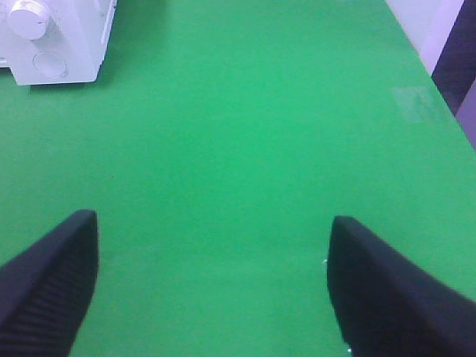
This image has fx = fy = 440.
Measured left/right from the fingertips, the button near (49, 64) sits eighteen centimetres left.
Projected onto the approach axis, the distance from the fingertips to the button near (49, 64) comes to thirty-nine centimetres.
